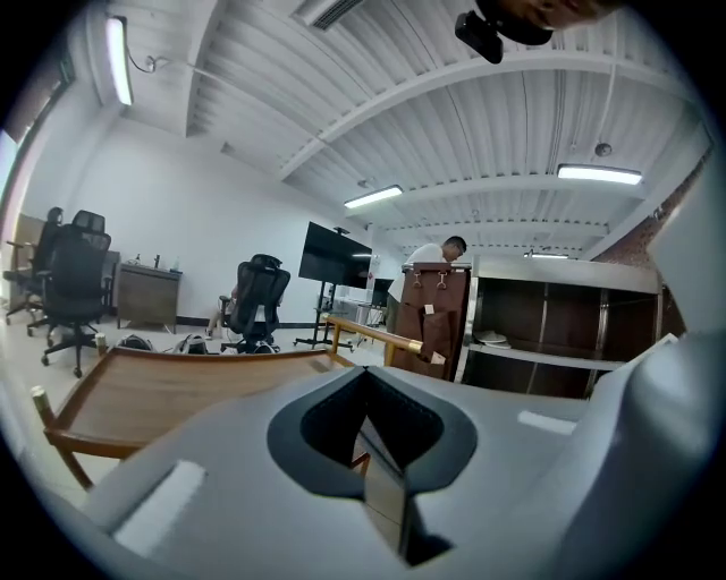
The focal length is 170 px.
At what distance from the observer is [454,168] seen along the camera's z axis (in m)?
2.03

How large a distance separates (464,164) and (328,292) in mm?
3258

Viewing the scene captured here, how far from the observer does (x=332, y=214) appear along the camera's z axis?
143.68 inches

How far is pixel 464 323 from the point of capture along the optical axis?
0.57 m

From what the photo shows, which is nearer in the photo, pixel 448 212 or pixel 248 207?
pixel 248 207

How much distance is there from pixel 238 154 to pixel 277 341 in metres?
3.09

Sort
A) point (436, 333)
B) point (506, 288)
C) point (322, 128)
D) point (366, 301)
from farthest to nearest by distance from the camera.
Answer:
point (366, 301)
point (322, 128)
point (506, 288)
point (436, 333)

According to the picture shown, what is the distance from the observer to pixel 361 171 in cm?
252.3

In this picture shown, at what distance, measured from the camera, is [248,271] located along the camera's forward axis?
1.36 m

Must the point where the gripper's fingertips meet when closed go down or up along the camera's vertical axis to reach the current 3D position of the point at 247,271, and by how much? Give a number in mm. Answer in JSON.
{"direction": "up", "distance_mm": 178}

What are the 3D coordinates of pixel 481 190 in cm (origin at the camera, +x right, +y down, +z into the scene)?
(180.4, -144.4, 210.5)

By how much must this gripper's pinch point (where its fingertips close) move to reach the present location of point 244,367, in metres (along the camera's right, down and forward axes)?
(-0.304, 0.153, 0.242)

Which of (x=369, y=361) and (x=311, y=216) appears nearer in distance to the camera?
(x=369, y=361)

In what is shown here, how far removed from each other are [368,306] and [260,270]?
174.1cm

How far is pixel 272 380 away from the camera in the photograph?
1.115ft

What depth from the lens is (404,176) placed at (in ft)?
8.13

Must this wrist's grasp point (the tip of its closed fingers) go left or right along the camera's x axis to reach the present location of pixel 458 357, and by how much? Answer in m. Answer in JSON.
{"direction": "right", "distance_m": 0.351}

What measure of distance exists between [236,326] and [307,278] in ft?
3.23

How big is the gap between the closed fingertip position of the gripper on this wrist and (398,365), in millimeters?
646

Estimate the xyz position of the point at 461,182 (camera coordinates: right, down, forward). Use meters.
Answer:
(1.545, -1.621, 2.246)

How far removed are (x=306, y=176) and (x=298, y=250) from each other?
4.631 ft

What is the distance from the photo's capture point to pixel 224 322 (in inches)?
54.60

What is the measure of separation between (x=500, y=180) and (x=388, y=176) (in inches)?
68.83

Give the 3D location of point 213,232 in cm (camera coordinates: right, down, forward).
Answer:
(-216.3, -76.4, 195.7)

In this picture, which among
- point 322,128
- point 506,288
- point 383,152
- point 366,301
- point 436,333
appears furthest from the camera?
point 366,301

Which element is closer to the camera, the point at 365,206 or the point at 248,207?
the point at 248,207

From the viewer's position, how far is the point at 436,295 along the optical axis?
0.63 m
